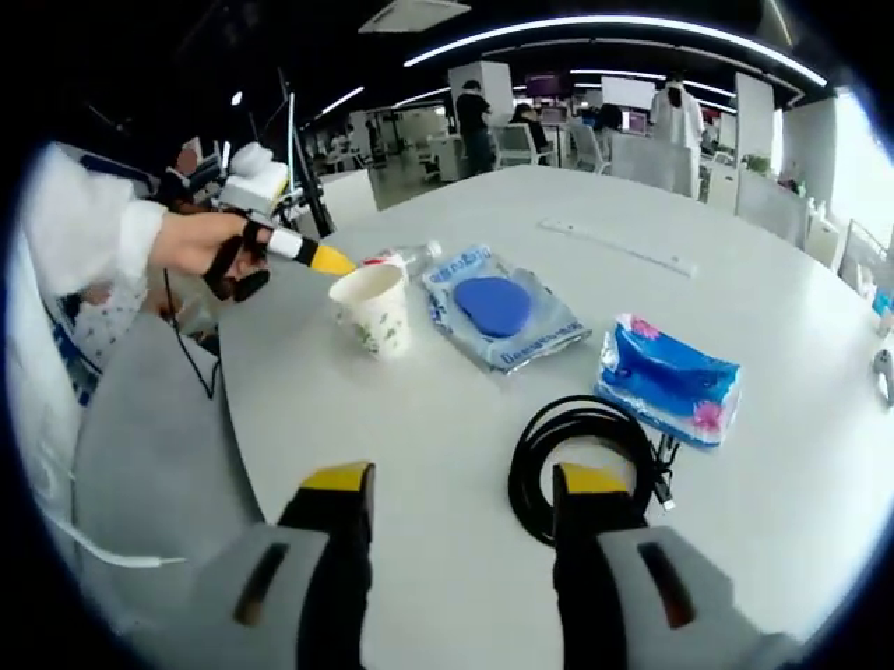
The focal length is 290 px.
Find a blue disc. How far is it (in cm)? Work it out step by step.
Pixel: (495, 303)
Edges: (460, 307), (530, 307)
Size in the image = 530 − 460 = 70 px
Real size ≈ 7.7 cm
Depth = focal length × real size / size in the image = 290 × 7.7 / 70 = 31.9 cm
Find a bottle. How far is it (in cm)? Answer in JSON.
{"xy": [414, 258], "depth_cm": 37.9}
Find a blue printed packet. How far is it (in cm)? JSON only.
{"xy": [551, 328], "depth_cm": 28.2}
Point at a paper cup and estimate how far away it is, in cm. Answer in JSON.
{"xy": [358, 303], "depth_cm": 24.0}
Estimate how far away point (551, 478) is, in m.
0.184
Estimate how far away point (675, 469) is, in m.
0.161
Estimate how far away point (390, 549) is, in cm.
15.8
